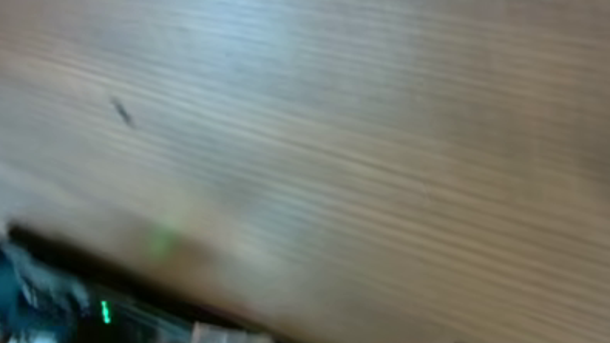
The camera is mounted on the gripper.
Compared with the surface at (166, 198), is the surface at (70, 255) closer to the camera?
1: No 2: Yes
1
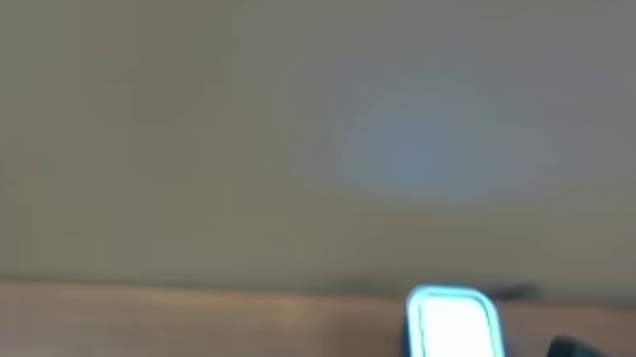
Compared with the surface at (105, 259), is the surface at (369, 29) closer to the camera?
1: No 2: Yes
2
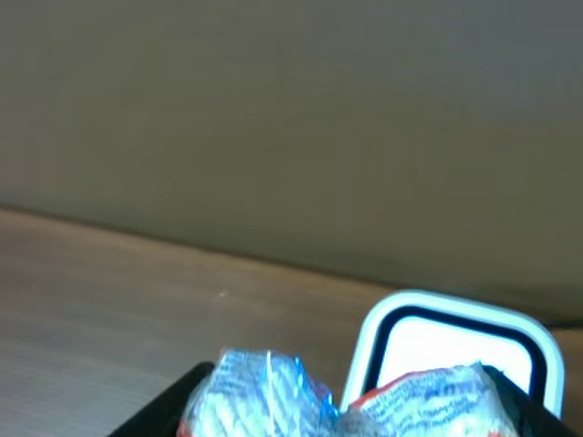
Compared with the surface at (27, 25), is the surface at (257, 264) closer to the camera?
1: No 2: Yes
1
